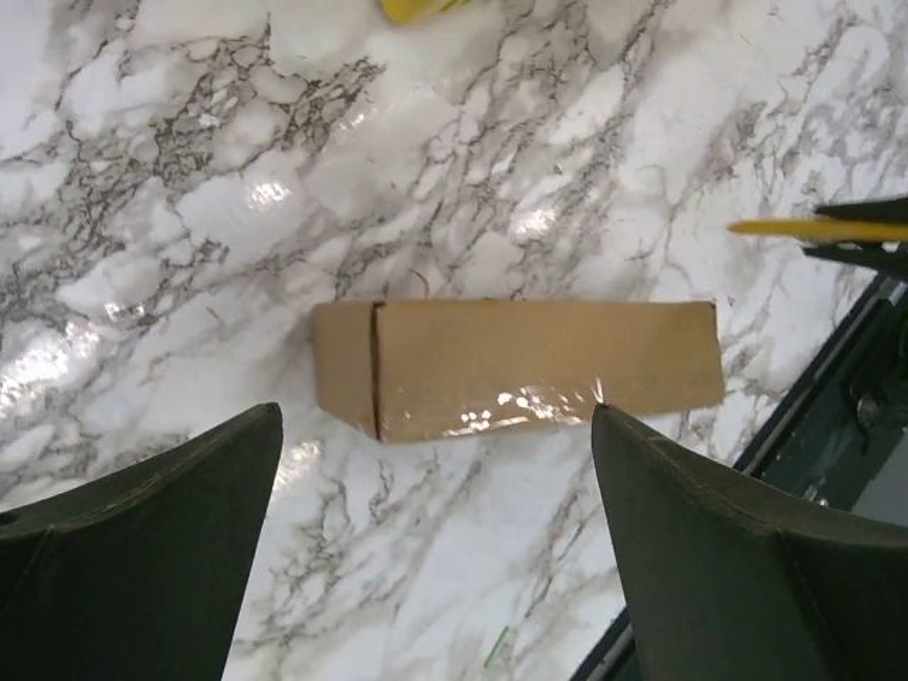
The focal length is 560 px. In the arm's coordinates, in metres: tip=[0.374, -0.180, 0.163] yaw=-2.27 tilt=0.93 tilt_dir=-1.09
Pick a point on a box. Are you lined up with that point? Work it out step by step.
Box: at (407, 369)
Going straight down, the gripper lands at: (366, 393)
Error right in the picture ≈ 0.014 m
Error up in the picture ≈ 0.009 m
Picture right, in the arm's axes = (cos(yaw), sin(yaw)) = (cos(-2.27), sin(-2.27)) = (-0.644, -0.765)
Picture up, in the arm's axes = (-sin(yaw), cos(yaw)) = (0.765, -0.644)
Move = error right · picture right + error up · picture up = 0.014 · (-0.644, -0.765) + 0.009 · (0.765, -0.644) = (-0.002, -0.017) m
Target = tip + move = (0.374, -0.180) + (-0.002, -0.017) = (0.372, -0.197) m
Distance to move = √((-0.002)² + (-0.017)²) = 0.017 m
Lined up (within 0.02 m)? 0.017 < 0.02, so yes
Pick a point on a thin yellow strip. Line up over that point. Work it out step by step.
Thin yellow strip: at (820, 230)
Going straight down, the gripper lands at: (366, 393)
Error right in the picture ≈ 0.216 m
Error up in the picture ≈ 0.069 m
Picture right, in the arm's axes = (cos(yaw), sin(yaw)) = (cos(-2.27), sin(-2.27)) = (-0.644, -0.765)
Picture up, in the arm's axes = (-sin(yaw), cos(yaw)) = (0.765, -0.644)
Move = error right · picture right + error up · picture up = 0.216 · (-0.644, -0.765) + 0.069 · (0.765, -0.644) = (-0.086, -0.210) m
Target = tip + move = (0.374, -0.180) + (-0.086, -0.210) = (0.288, -0.390) m
Distance to move = √((-0.086)² + (-0.210)²) = 0.227 m
Lined up to begin with (within 0.02 m)? 0.227 ≥ 0.02, so no
